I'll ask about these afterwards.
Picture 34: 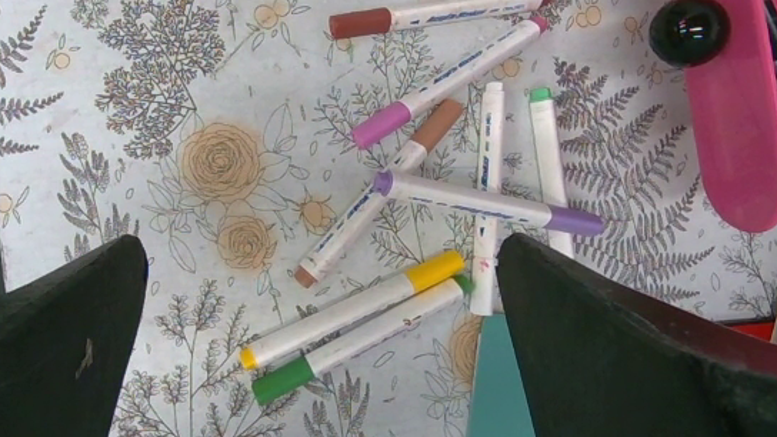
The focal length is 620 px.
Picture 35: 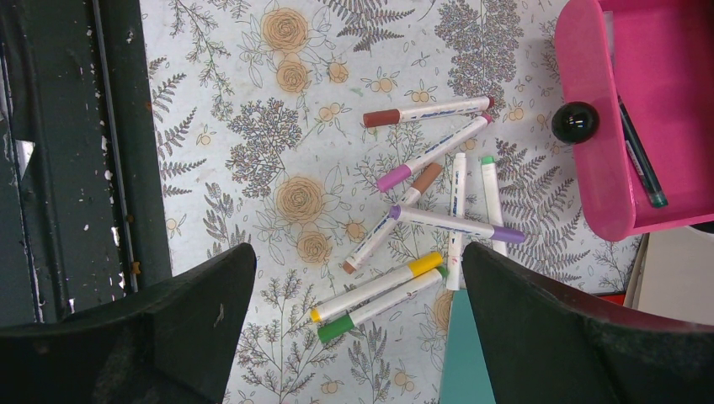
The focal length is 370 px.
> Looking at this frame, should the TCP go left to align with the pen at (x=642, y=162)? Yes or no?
no
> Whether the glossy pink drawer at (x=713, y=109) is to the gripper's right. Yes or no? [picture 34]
yes
